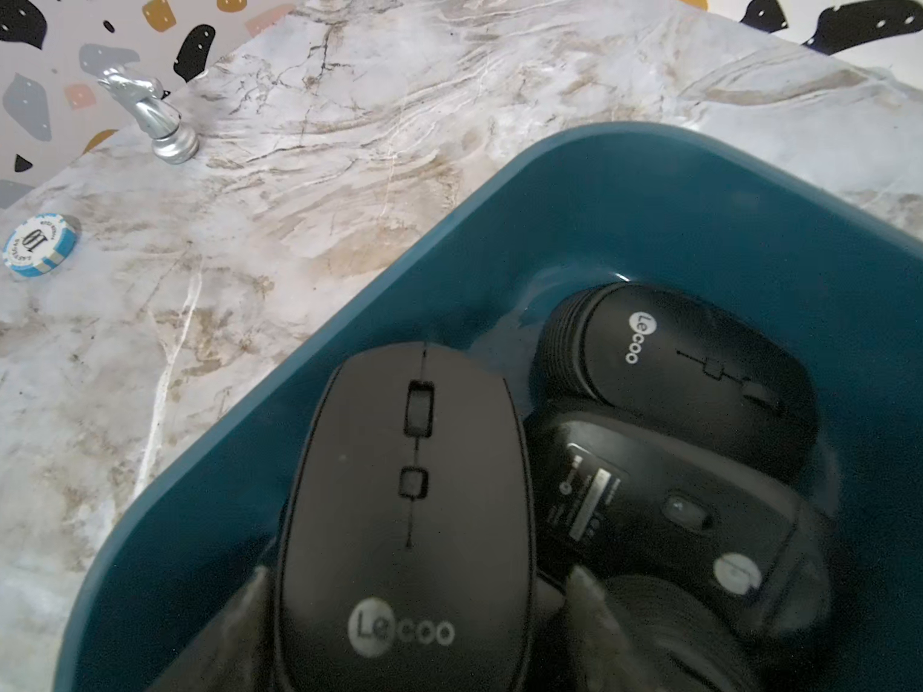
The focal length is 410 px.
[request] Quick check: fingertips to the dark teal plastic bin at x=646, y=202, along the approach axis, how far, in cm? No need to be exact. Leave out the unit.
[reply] 10
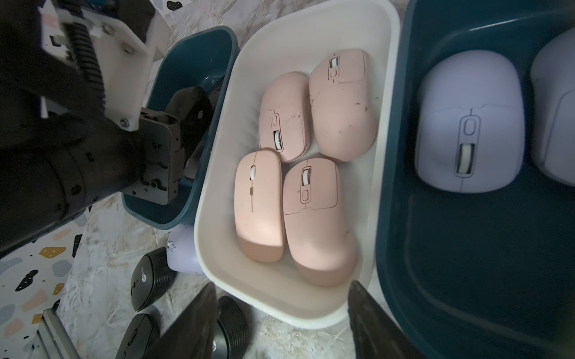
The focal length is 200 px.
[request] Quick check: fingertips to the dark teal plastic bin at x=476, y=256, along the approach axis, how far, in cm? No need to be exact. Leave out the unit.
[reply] 4
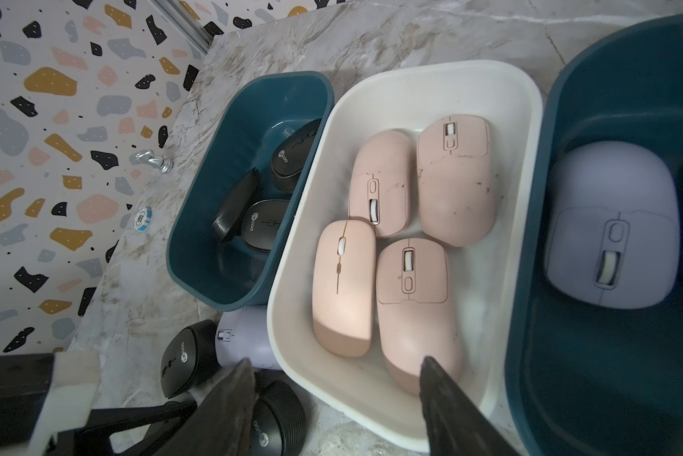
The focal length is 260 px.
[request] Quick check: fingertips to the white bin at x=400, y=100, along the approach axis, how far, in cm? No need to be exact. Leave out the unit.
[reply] 20
